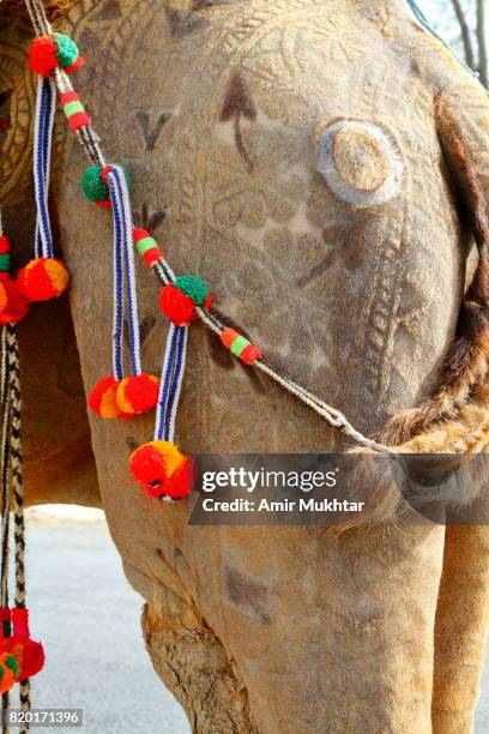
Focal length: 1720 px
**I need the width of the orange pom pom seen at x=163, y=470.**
0.09m

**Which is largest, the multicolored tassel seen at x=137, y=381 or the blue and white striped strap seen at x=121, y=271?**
The multicolored tassel

